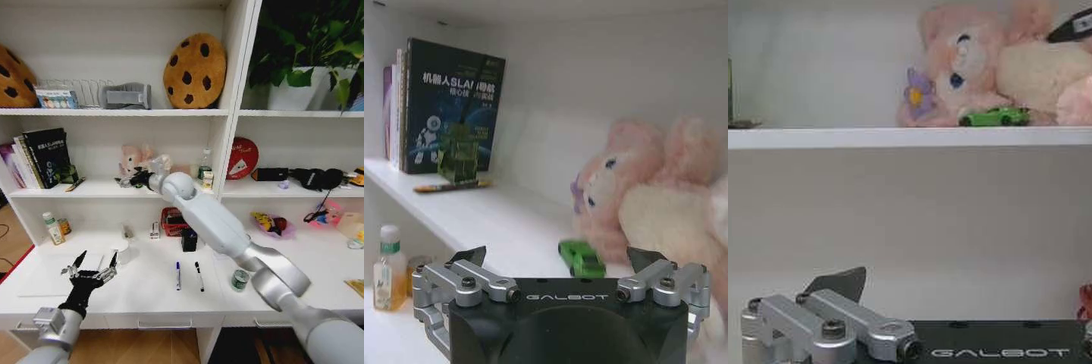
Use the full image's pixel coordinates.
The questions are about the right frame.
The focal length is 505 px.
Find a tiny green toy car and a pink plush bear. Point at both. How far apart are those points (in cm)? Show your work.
Tiny green toy car: at (995, 117), depth ~ 55.5 cm
Pink plush bear: at (1020, 72), depth ~ 61.0 cm
Gap across the image ~ 6.9 cm
Depth gap = 61.0 - 55.5 = 5.5 cm
Distance = sqrt(gap across the image**2 + depth gap**2) = sqrt(6.9**2 + 5.5**2) = 8.8 cm
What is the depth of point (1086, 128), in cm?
49.1
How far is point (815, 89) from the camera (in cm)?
70.7
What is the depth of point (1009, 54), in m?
0.62
